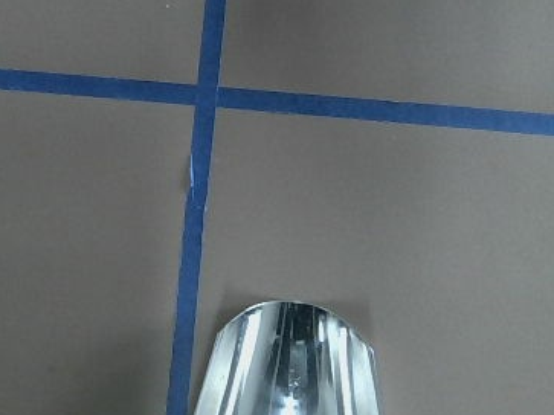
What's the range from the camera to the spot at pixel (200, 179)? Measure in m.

Roughly 0.338m

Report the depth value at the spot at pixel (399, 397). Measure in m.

Roughly 0.347m

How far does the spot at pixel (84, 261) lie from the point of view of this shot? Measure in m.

Roughly 0.338m

